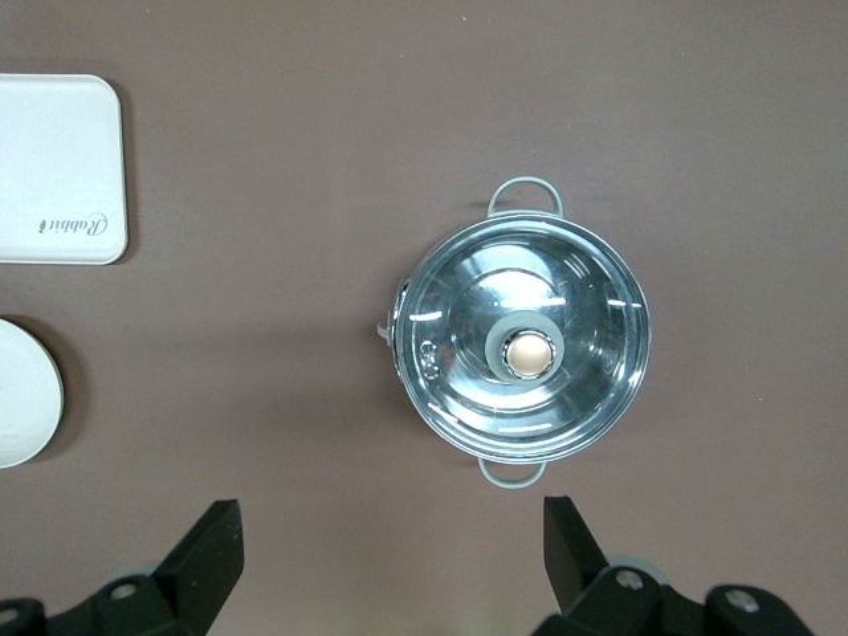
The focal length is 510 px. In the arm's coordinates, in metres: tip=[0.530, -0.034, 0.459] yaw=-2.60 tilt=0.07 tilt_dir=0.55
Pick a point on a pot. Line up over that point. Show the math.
Pot: at (517, 331)
Going straight down, the gripper lands at: (440, 331)
Error right in the image ≈ 0.071 m
Error up in the image ≈ 0.016 m
Image right, in the arm's axes = (cos(yaw), sin(yaw)) = (cos(-2.60), sin(-2.60)) = (-0.857, -0.516)
Image up, in the arm's axes = (-sin(yaw), cos(yaw)) = (0.516, -0.857)
Move = error right · image right + error up · image up = 0.071 · (-0.857, -0.516) + 0.016 · (0.516, -0.857) = (-0.053, -0.050) m
Target = tip + move = (0.530, -0.034) + (-0.053, -0.050) = (0.477, -0.084) m
Distance to move = √((-0.053)² + (-0.050)²) = 0.073 m
Lined up before the move (within 0.02 m)? 0.073 ≥ 0.02, so no
